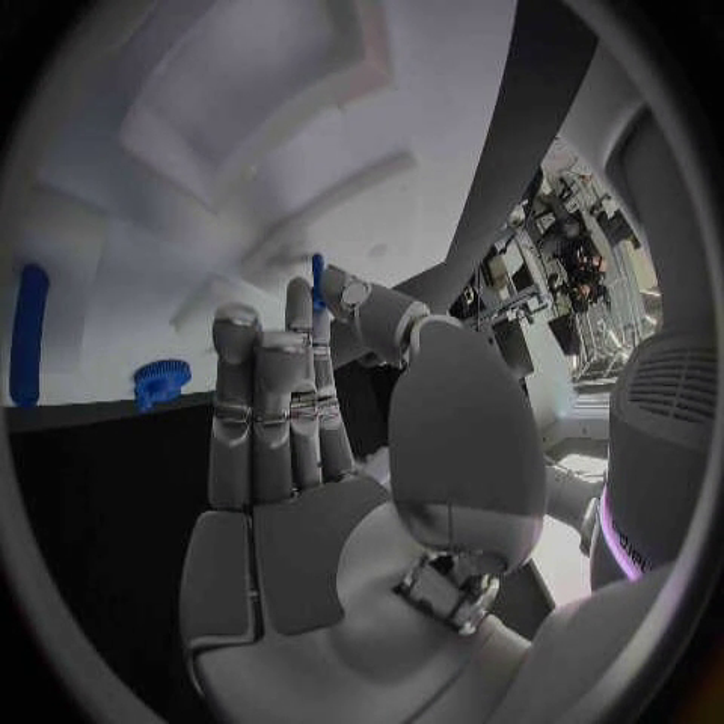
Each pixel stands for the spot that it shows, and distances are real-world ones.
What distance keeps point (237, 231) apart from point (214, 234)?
0.012m

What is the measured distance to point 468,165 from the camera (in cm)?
9.6

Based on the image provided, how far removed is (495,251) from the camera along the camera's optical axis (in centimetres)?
110.2

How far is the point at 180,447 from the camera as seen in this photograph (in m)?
0.524

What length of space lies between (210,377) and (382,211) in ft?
0.904

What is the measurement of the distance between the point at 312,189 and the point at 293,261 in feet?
0.150

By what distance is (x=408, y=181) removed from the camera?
0.323 feet

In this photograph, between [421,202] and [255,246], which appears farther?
[421,202]

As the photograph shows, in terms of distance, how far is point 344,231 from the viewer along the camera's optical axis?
0.116 metres

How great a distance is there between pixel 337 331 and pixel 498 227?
0.265 metres

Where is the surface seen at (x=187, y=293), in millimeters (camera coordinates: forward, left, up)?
(99, 106, 34)

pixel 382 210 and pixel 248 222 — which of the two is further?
pixel 382 210

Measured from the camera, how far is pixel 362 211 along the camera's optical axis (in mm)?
106

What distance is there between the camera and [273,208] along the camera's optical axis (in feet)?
0.278

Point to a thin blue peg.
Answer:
[319, 281]

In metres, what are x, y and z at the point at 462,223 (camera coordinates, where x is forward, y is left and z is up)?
(0.169, -0.106, 0.110)

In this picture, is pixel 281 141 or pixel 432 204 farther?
pixel 432 204

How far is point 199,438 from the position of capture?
61.8 cm
